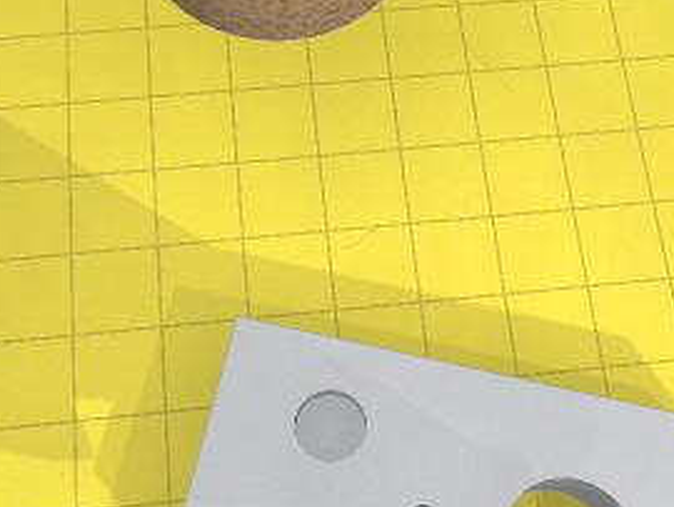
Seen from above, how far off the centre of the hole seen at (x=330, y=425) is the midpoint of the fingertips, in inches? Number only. 1.4
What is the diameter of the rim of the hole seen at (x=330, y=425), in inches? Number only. 0.4
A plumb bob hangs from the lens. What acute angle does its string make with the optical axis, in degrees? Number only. 22
